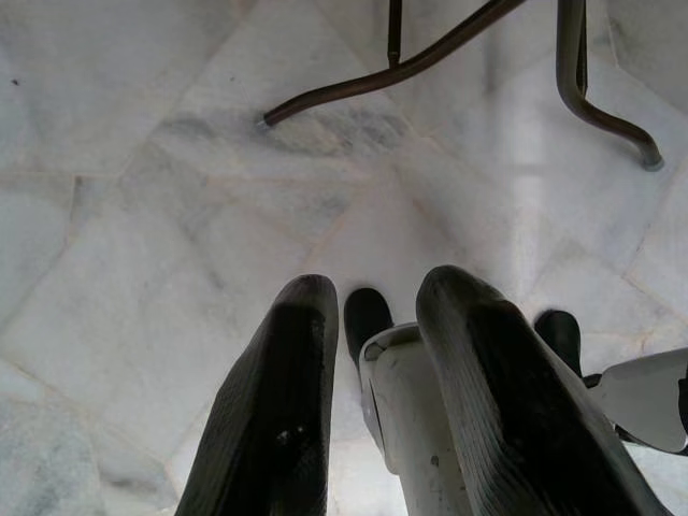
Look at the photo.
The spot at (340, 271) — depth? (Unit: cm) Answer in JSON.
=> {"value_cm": 67.4}
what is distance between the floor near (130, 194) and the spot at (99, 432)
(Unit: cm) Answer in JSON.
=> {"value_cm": 36.3}
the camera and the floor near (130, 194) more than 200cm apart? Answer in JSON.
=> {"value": false}
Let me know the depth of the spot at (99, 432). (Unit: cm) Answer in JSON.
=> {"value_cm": 64.3}
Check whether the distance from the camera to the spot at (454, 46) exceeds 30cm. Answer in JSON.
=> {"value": true}
